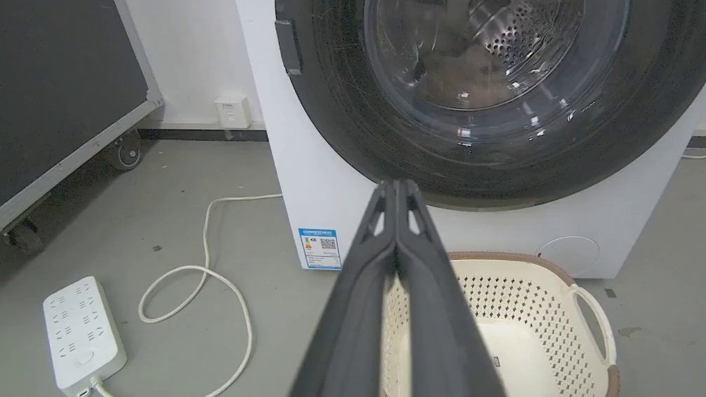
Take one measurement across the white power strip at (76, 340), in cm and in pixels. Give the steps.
Real span: about 10.9 cm
Opposite edges: (50, 350), (115, 327)
Span in pixels = sqrt((115 - 50)^2 + (350 - 327)^2) = 69 px
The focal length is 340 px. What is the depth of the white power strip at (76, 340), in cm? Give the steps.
Distance from the camera = focal length * real span / span in pixels = 340 * 10.9 / 69 = 53.7 cm
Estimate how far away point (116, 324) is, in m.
0.624
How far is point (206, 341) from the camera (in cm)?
59.5
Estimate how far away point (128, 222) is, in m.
0.857
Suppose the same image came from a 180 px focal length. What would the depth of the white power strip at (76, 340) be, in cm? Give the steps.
Distance from the camera = focal length * real span / span in pixels = 180 * 10.9 / 69 = 28.4 cm
